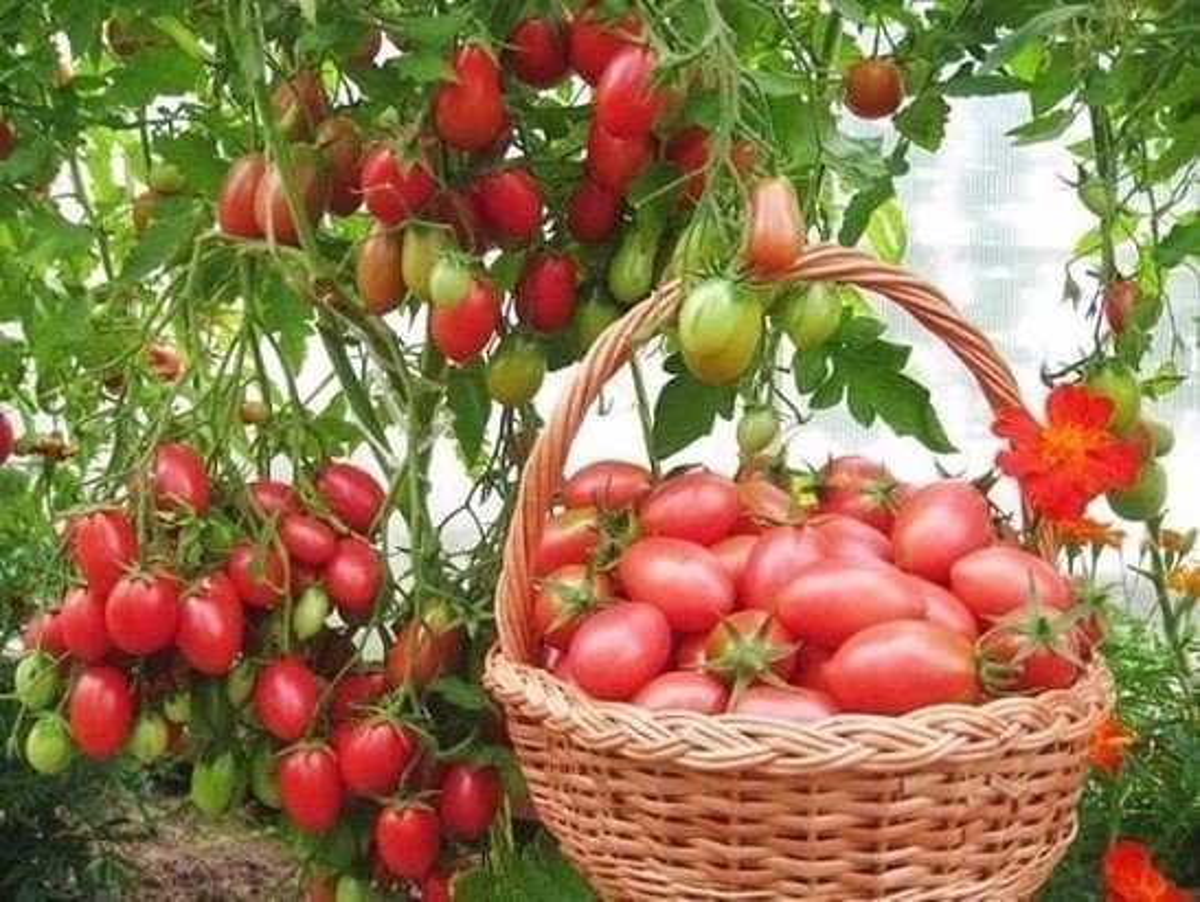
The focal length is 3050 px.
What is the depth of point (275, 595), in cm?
144.8
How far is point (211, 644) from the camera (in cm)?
140.7
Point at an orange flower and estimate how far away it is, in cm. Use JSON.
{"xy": [1067, 453], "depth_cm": 136.5}
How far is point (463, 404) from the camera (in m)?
1.544
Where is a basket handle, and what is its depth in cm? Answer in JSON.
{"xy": [624, 350], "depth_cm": 132.4}
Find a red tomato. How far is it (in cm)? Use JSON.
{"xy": [902, 668], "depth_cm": 123.5}
